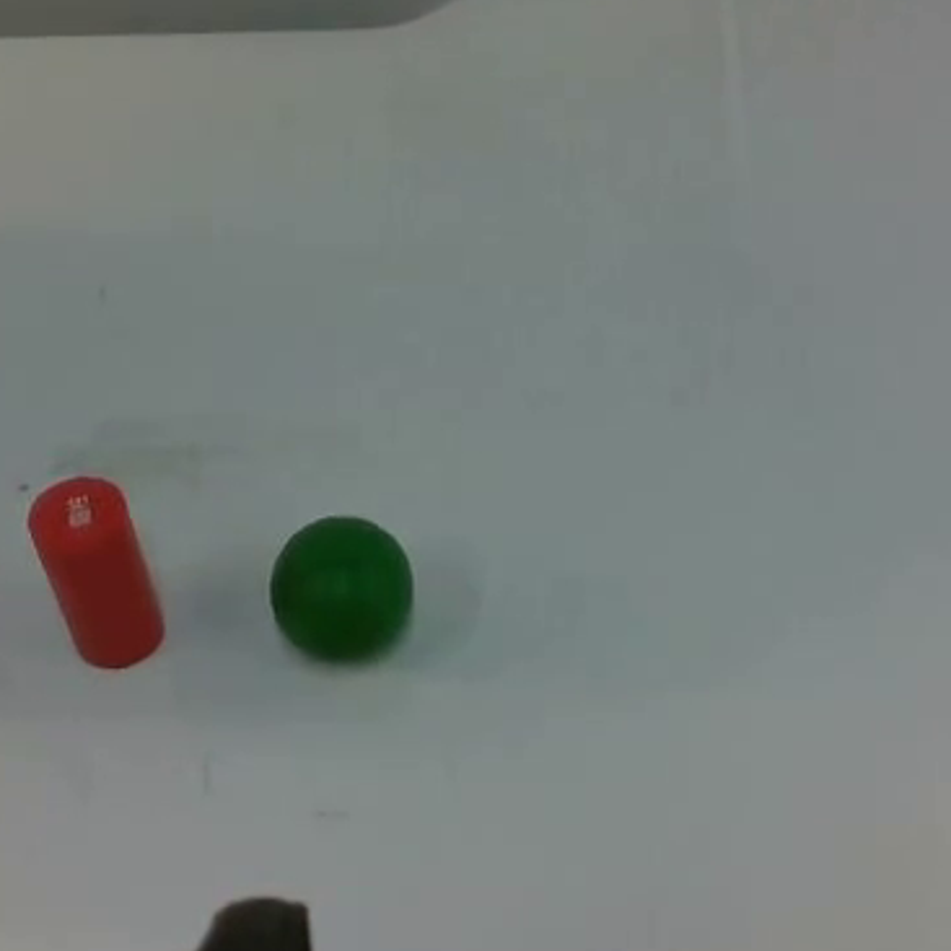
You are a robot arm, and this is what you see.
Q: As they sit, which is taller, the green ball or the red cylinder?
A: red cylinder
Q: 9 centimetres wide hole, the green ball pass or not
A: yes
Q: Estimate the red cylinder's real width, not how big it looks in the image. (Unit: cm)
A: 2.7
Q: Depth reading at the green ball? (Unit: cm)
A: 46.0
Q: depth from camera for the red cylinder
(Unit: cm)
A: 44.7
